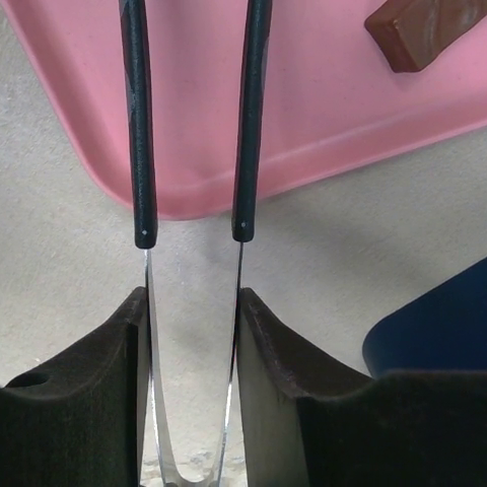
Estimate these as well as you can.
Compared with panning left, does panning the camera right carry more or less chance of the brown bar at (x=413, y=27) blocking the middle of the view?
more

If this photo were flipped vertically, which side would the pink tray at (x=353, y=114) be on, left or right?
right

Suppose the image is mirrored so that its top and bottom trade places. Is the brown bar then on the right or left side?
right

